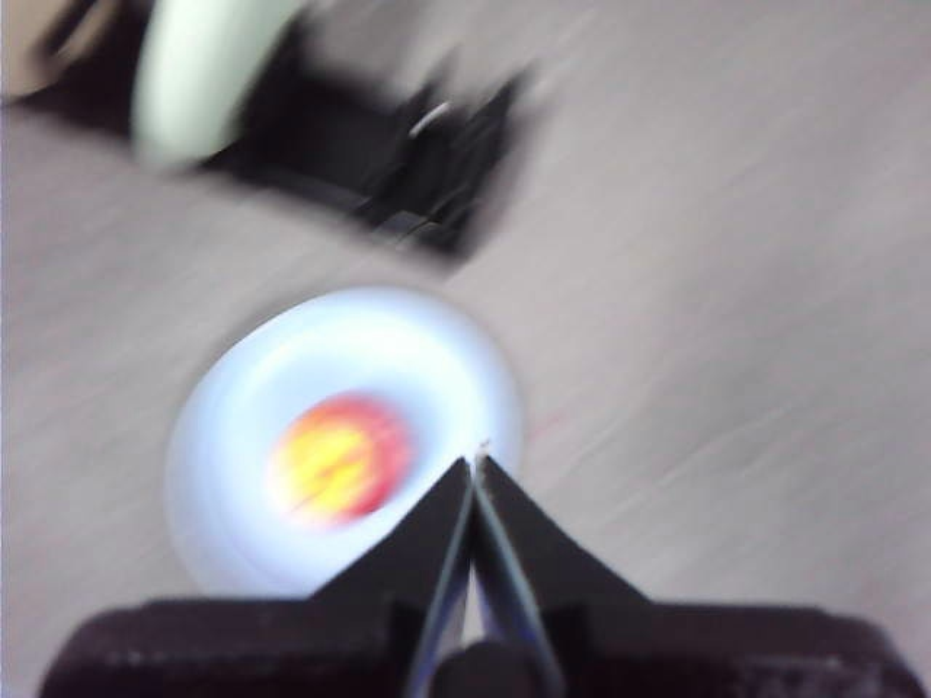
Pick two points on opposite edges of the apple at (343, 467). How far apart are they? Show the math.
Physical size ~ 6.9 cm
Edges: (313, 406), (367, 514)
Apparent size = sqrt((367 - 313)**2 + (514 - 406)**2) = 121 px
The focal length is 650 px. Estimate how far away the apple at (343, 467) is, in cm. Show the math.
Depth = focal length * physical size / apparent size = 650 * 6.9 / 121 = 37.1 cm
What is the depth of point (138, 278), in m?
0.461
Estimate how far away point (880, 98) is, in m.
0.566
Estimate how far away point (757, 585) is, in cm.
42.6
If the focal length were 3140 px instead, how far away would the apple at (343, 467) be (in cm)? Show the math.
Depth = focal length * physical size / apparent size = 3140 * 6.9 / 121 = 179.1 cm
